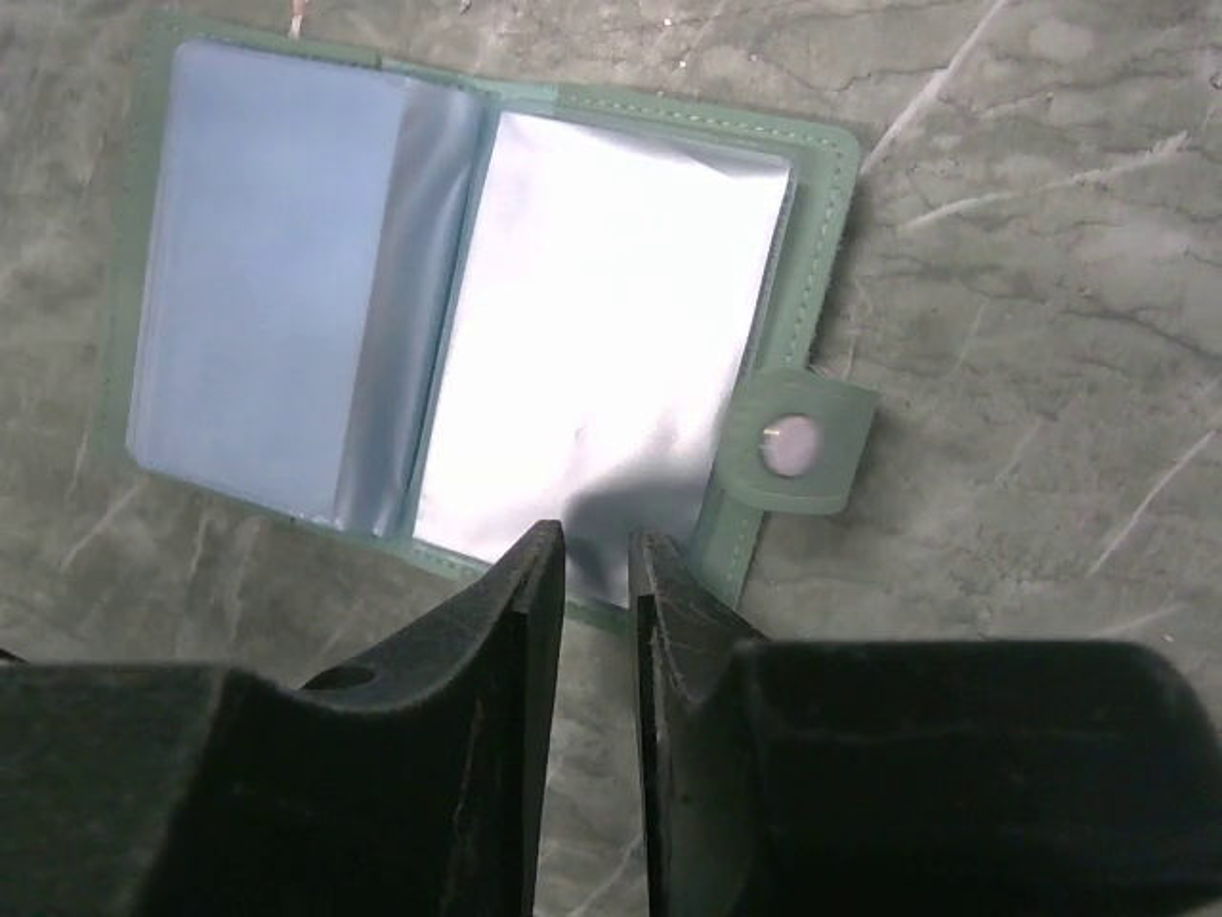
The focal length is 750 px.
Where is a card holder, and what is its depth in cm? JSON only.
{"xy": [537, 333], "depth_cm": 15.2}
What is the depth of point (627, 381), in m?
0.148
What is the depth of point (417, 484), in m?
0.164
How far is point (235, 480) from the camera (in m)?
0.164
